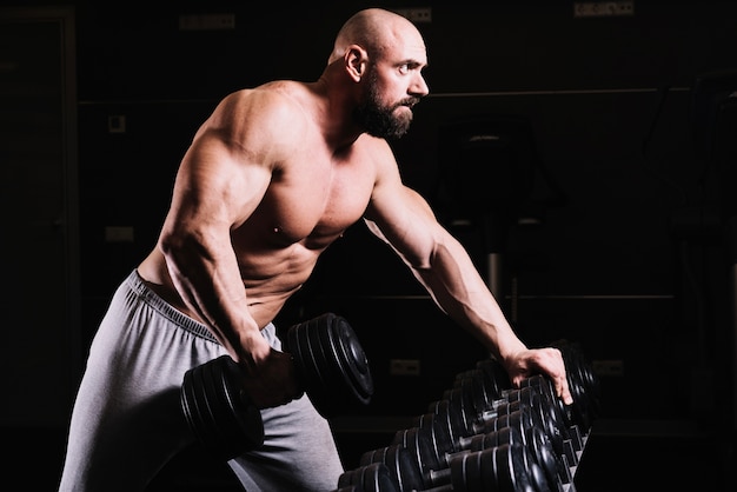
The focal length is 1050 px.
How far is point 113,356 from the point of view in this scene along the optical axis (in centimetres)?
221

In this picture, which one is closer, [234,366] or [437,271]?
[234,366]

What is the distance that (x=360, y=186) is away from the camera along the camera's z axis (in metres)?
2.32

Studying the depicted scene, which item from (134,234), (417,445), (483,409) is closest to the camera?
(417,445)

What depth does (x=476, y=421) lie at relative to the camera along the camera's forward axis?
2.17 metres

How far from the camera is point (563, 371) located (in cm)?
233

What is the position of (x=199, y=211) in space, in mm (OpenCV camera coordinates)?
(-309, -63, 1922)

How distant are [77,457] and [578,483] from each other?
2608 millimetres

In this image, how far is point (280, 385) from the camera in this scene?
182 centimetres

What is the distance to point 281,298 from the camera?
2.41m

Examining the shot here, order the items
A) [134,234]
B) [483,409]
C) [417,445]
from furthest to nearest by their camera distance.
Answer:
[134,234], [483,409], [417,445]

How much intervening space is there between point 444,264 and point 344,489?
41.5 inches

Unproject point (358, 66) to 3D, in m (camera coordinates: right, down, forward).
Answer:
(-0.02, -0.36, 2.13)

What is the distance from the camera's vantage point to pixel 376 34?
2109mm

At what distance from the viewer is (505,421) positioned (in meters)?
1.77

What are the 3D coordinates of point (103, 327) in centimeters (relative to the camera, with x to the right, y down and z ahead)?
(-58, 18, 229)

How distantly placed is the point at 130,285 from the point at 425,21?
3.62 metres

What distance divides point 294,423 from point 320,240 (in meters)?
0.41

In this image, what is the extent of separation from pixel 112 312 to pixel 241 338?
20.9 inches

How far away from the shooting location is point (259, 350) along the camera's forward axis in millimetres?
1842

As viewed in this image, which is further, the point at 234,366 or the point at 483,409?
the point at 483,409

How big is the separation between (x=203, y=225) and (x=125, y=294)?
1.47 feet
